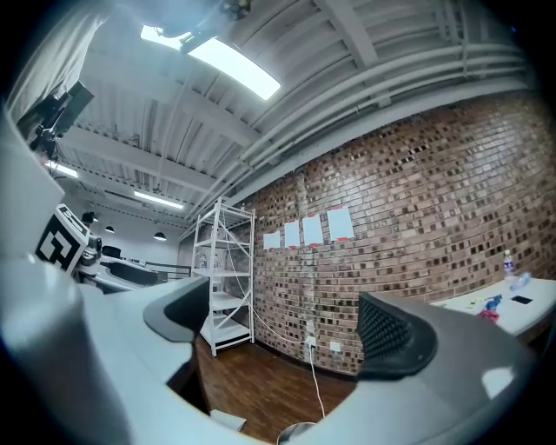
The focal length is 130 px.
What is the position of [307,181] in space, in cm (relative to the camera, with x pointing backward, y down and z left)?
(-149.7, -43.5, -34.0)

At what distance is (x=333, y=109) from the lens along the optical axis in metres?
1.023

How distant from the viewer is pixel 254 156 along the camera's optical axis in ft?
5.929

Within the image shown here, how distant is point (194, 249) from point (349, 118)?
299.7cm

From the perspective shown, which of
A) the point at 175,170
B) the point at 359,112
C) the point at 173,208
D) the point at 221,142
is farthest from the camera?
the point at 173,208

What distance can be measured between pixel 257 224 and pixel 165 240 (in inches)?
182.45

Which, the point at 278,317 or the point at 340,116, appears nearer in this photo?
the point at 340,116

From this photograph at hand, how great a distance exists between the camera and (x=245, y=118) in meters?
1.524

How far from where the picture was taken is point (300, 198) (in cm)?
151.5

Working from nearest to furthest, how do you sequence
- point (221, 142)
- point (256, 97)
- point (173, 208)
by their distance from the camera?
1. point (256, 97)
2. point (221, 142)
3. point (173, 208)

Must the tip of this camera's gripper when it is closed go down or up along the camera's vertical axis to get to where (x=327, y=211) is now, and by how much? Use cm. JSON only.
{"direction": "up", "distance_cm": 11.7}

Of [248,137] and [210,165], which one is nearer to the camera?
[248,137]

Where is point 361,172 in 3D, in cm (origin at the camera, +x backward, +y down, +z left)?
(-108.0, -42.8, -77.6)

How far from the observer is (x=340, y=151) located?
4.187ft

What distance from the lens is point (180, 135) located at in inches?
62.48

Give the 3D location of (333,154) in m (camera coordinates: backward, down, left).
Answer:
(-1.335, -0.719, -0.608)

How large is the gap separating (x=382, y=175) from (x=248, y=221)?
183.9 centimetres

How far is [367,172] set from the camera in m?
1.042

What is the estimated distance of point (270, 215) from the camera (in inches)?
70.98

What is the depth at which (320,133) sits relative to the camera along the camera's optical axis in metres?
1.520

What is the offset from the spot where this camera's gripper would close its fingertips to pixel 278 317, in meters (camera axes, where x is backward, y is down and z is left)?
(-1.184, 1.084, 0.001)

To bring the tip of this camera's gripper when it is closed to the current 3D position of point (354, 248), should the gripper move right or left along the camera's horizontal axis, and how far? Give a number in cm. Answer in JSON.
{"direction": "right", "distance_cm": 62.9}

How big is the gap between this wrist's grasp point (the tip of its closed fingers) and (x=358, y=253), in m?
1.097

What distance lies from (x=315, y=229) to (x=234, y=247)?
146.7cm

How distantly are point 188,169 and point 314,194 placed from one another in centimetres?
251.3

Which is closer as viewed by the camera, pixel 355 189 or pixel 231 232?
pixel 355 189

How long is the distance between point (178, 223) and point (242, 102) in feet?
15.631
